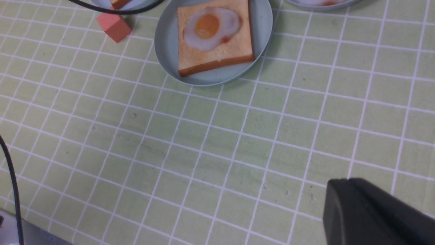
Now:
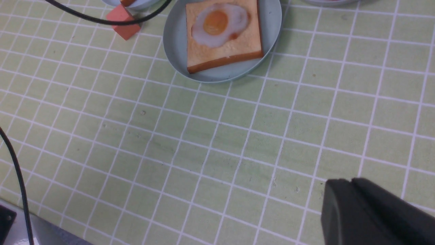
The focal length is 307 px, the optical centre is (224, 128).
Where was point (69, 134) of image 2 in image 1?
[58, 137]
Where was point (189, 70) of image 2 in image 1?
[180, 73]
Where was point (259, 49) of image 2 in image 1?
[250, 53]
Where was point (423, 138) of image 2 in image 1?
[411, 141]
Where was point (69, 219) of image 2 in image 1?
[58, 223]
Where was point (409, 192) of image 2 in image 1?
[397, 195]
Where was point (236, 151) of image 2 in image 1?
[227, 155]
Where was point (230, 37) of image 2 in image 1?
[221, 41]
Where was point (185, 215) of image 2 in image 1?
[176, 218]
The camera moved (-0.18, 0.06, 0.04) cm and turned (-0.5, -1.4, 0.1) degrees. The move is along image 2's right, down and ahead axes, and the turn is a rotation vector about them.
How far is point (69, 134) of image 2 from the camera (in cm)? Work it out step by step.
In image 1: (58, 137)
Lens distortion: small
With the camera's turn undone = (58, 137) rotated by (0.5, 1.4, -0.1) degrees = (68, 135)
Parallax in x = 68 - 69 = -1 px, too small to triangulate
Estimated depth ≈ 51.1 cm
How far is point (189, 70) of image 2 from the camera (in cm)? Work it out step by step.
In image 1: (180, 73)
Lens distortion: small
With the camera's turn undone = (180, 73) rotated by (0.5, 1.4, -0.1) degrees = (187, 70)
Parallax in x = 187 - 189 = -2 px, too small to triangulate
Estimated depth ≈ 46.3 cm
